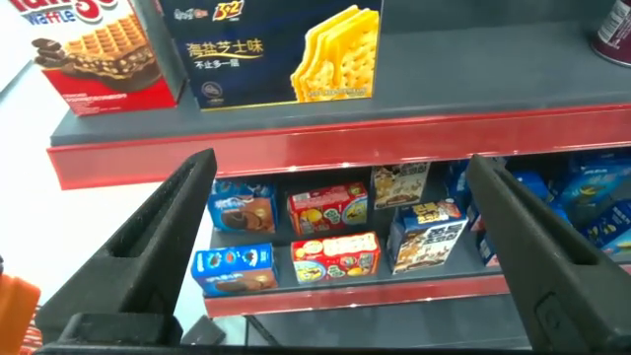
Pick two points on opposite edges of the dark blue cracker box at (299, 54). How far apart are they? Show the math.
Real size ≈ 15.6 cm
Opposite edges: (179, 54), (375, 54)
Apparent size = 375 − 179 = 196 px
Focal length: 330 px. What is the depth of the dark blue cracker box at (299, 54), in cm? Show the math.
Distance = focal length × real size ÷ apparent size = 330 × 15.6 ÷ 196 = 26.3 cm
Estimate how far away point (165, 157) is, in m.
0.302
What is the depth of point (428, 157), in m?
0.312
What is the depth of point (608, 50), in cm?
33.7
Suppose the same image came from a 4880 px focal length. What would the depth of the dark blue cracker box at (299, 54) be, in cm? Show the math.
Distance = focal length × real size ÷ apparent size = 4880 × 15.6 ÷ 196 = 388.4 cm
